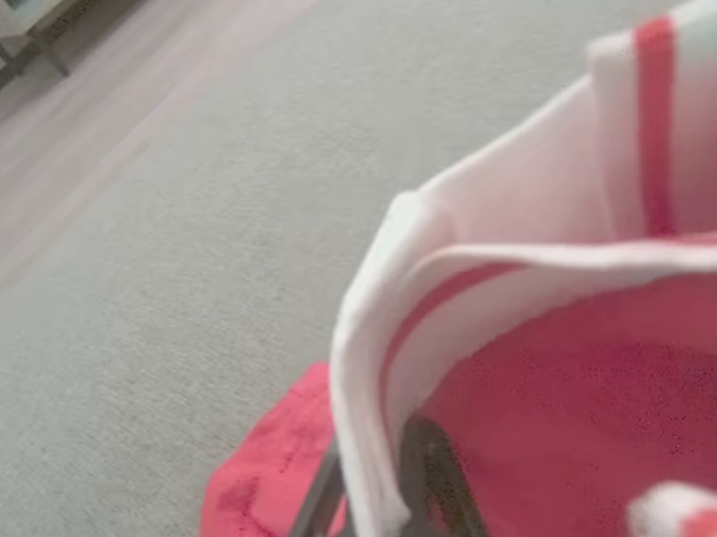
Which one is deeper in the image, the surface at (265, 437) or the surface at (441, 28)? surface at (441, 28)
Work out how far the surface at (67, 73) is from the camera's viewpoint. Measure in inches. 81.8
Please tell me the depth of the surface at (227, 205) as seen from the camera. Measure in inches. 15.2
Could you check if the surface at (116, 16) is closer to the camera than 50 inches? no
Guess how far the surface at (590, 24) is from the lens. Measure in inches. 13.7
Please give distance of the surface at (441, 28) from the surface at (116, 16). Measure in inches. 81.1
What distance is the surface at (168, 231) from the camera at, in inches? 15.8
